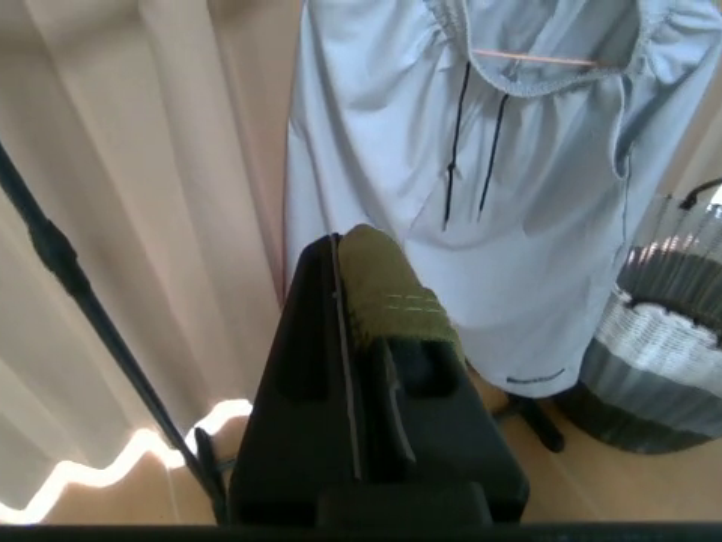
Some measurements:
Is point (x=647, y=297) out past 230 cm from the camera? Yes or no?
No
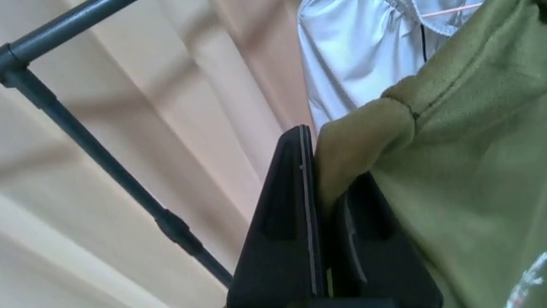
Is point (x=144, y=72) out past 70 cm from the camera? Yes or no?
No
